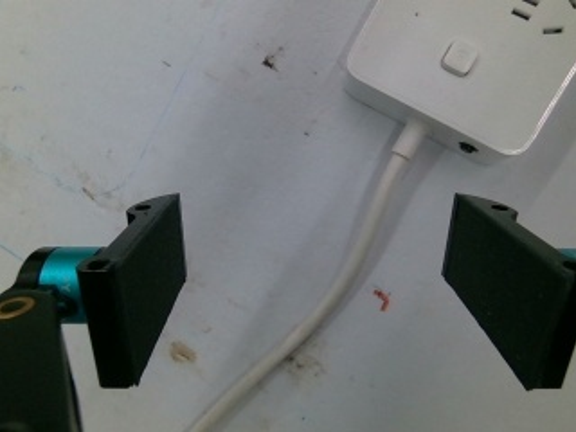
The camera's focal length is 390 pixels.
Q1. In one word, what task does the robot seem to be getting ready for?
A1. Grasping

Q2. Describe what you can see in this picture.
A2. Two black gripper jaws are held open above a pale, scuffed surface with some stains and bits of debris. A white power strip lies at the upper right, and its white cord curves down between the jaws to the bottom edge. There is also a small red mark or scrap to the right of the cord.

Q3. Tell me the distance from the viewpoint to the strip at 483,62.
A3. ~6.5 inches

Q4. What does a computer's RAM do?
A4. It temporarily holds the data and programs the computer is using so they can be reached quickly.

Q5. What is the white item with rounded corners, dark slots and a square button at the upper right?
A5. A power strip

